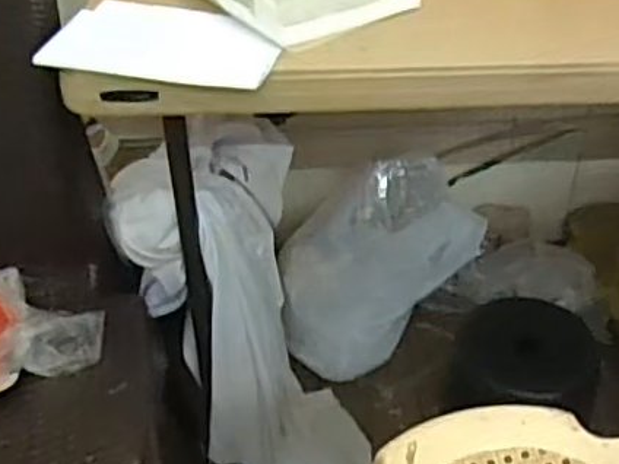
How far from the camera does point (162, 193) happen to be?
0.99 m

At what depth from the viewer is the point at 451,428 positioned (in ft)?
2.38

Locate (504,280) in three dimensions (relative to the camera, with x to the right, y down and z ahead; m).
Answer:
(0.370, 0.093, 1.526)

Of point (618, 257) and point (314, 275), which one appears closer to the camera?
point (314, 275)

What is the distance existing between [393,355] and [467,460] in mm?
766

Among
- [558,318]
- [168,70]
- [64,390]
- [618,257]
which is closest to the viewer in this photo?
[168,70]

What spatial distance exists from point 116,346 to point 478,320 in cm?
64.4

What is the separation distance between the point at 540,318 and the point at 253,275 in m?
0.52

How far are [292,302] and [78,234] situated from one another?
1.501ft

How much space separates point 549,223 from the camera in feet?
5.32

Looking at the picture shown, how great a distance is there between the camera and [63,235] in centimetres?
100.7

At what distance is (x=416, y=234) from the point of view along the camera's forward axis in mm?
1385

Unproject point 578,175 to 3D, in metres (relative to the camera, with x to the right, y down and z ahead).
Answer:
(0.530, -0.110, 1.579)

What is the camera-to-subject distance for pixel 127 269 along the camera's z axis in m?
1.06

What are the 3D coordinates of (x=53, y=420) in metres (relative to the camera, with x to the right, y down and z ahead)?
(-0.265, 0.198, 0.869)

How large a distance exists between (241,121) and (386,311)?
424mm

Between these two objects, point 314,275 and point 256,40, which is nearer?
point 256,40

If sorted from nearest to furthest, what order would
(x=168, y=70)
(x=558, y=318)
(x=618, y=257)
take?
(x=168, y=70), (x=558, y=318), (x=618, y=257)

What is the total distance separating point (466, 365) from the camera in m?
1.35

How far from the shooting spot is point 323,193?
4.497ft

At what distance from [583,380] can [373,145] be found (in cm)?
51.4

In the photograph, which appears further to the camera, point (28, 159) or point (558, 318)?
point (558, 318)

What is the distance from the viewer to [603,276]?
5.195 ft
